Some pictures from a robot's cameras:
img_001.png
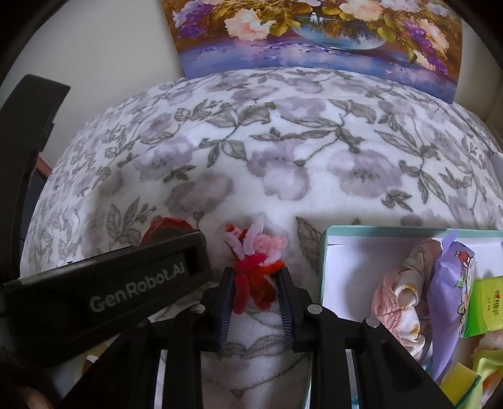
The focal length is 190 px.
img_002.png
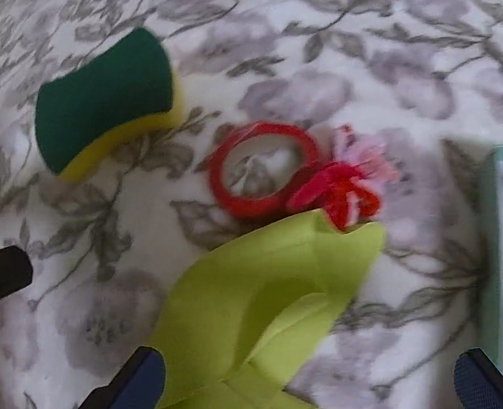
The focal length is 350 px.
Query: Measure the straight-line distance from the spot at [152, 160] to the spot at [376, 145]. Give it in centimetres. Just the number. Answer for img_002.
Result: 13.0
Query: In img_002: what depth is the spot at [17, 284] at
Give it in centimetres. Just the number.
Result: 12.4
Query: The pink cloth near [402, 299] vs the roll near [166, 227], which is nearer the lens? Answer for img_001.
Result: pink cloth
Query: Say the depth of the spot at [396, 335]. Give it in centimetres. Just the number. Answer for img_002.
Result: 14.5
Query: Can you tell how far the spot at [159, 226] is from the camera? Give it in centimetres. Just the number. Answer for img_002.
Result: 19.0
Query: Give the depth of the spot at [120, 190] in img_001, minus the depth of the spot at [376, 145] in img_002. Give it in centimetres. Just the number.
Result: 3.8
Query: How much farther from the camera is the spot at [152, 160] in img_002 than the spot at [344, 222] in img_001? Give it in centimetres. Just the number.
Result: 7.0
